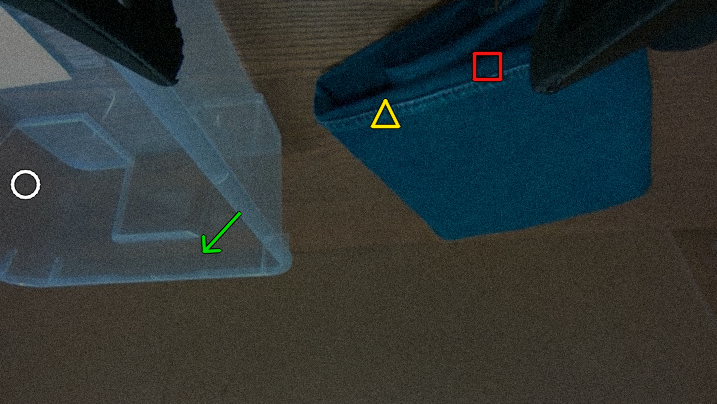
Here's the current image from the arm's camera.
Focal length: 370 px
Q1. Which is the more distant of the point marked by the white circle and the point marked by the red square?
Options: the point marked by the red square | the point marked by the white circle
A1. the point marked by the white circle

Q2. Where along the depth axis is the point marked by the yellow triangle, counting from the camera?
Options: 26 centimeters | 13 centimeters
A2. 26 centimeters

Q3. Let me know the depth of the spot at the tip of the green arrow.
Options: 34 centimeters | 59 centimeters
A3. 34 centimeters

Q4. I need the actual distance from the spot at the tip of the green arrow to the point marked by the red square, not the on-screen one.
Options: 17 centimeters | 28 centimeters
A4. 28 centimeters

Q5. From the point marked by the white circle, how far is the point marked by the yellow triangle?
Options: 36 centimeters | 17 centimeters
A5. 36 centimeters

